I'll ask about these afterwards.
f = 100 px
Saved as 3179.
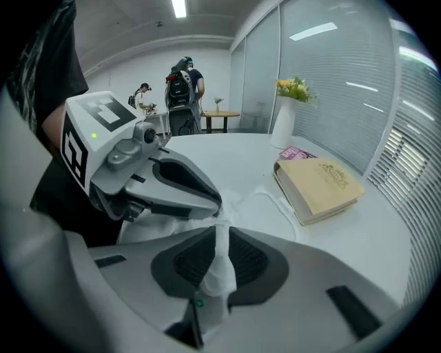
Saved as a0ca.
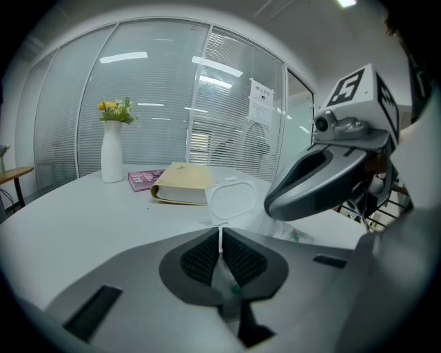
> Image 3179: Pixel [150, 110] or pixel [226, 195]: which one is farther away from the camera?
pixel [150, 110]
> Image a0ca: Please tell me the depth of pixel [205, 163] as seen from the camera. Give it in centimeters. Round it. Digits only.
93
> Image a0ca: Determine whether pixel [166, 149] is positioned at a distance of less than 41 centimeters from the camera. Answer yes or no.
No
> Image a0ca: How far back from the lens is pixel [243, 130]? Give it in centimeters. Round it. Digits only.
98
